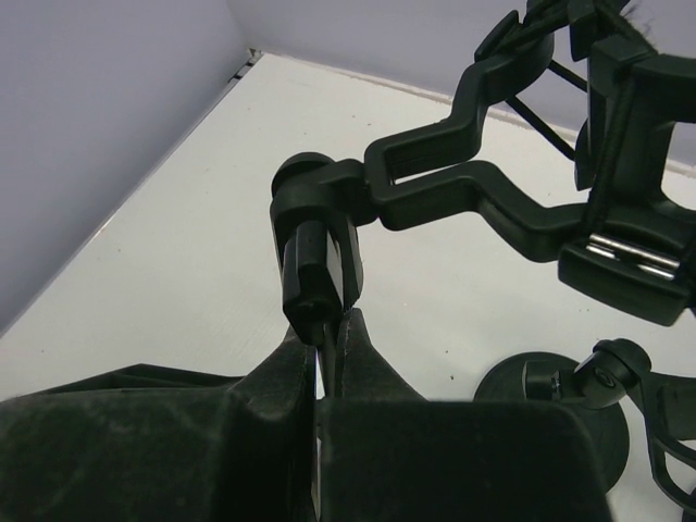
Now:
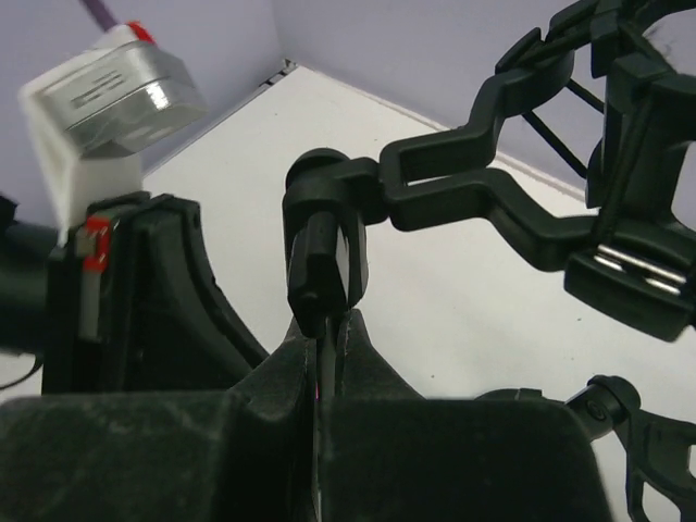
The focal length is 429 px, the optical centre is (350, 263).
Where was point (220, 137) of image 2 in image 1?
[196, 142]
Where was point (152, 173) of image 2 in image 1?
[135, 192]
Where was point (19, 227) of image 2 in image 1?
moved
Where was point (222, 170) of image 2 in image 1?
[204, 176]
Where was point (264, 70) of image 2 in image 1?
[230, 63]
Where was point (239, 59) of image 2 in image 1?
[203, 57]
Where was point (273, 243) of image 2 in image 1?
[265, 243]
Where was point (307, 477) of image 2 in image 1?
on the gripper
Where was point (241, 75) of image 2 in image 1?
[208, 74]
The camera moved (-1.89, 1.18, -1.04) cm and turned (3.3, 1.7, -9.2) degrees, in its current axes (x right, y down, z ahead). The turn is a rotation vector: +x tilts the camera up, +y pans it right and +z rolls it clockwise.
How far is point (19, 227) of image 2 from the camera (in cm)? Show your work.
Same point in image 1: it moved, so can't triangulate
Depth ≈ 18.0 cm
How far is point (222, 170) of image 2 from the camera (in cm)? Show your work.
Same point in image 1: (204, 176)
Lens distortion: small
With the camera's turn undone = (204, 176) rotated by (-3.3, -1.7, 9.2) degrees = (205, 178)
Disparity in x = 205 − 222 = -17 px
Pixels from centre = 205 − 350 = -145 px
Depth = (focal length × move right − pixels from centre × move ahead) / disparity = (429 × (-1.89) − (-145) × (-1.04)) / (-17) = (-810.81 − 150.8) / (-17) = -961.61 / (-17) = 56.6 cm
